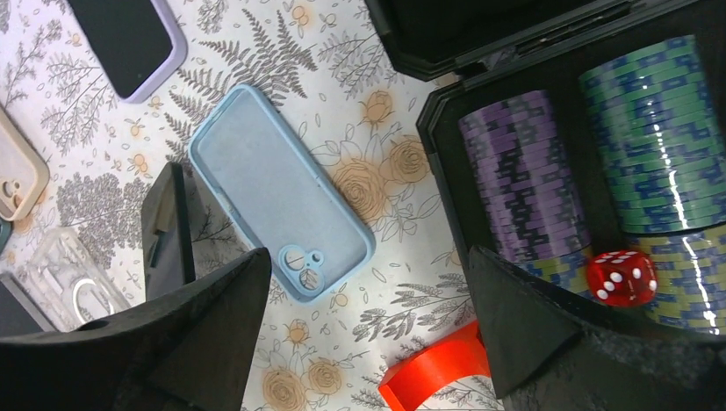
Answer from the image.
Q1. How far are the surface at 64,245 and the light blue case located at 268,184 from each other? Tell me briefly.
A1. Roughly 24.3 cm in a straight line.

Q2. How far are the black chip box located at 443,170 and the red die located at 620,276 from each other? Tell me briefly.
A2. Roughly 8.4 cm in a straight line.

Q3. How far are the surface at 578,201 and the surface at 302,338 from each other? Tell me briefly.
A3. Roughly 21.2 cm in a straight line.

